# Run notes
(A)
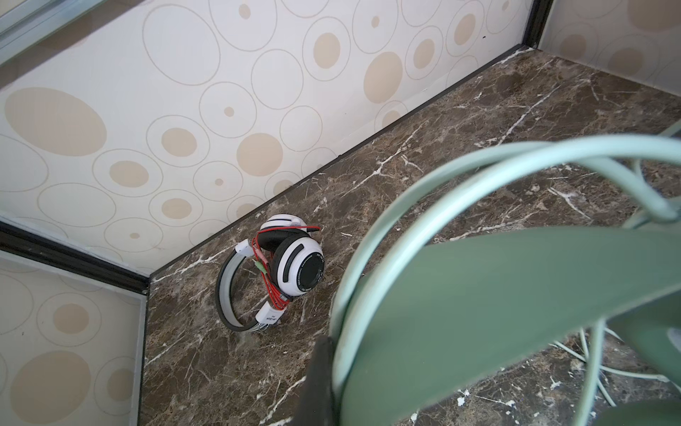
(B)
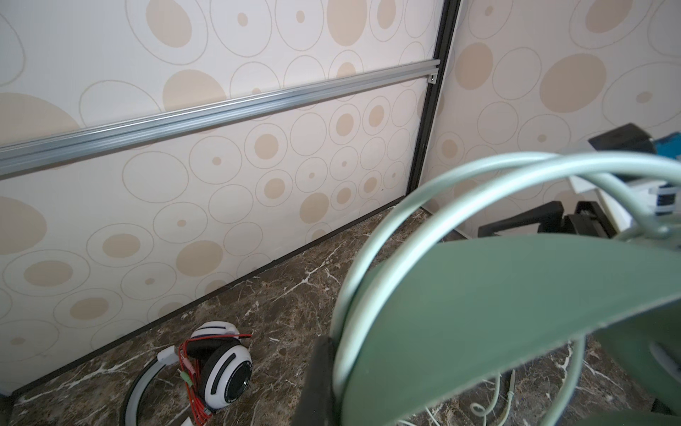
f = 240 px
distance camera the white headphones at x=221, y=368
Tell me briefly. 16.7 inches or so.
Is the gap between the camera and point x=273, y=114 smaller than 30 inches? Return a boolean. true
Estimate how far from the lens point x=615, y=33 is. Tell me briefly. About 17.0 inches from the camera.
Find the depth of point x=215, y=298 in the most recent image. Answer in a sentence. I'd estimate 24.8 inches.
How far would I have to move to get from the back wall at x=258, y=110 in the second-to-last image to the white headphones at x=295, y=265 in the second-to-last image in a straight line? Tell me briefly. About 12.1 inches apart.
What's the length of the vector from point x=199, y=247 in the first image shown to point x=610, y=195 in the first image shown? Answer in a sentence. I'd say 32.0 inches.
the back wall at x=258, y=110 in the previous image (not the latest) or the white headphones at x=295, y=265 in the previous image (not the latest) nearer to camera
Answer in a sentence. That's the white headphones.
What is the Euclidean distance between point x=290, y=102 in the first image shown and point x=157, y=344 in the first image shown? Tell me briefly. approx 21.4 inches
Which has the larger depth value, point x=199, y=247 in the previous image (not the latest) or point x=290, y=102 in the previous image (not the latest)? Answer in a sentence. Point x=199, y=247 in the previous image (not the latest) is further.
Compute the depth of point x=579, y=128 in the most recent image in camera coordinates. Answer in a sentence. It's 20.2 inches away.
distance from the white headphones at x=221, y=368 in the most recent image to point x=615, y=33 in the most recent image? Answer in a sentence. My estimate is 35.7 inches.
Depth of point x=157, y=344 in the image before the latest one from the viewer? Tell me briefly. Somewhere near 19.3 inches.
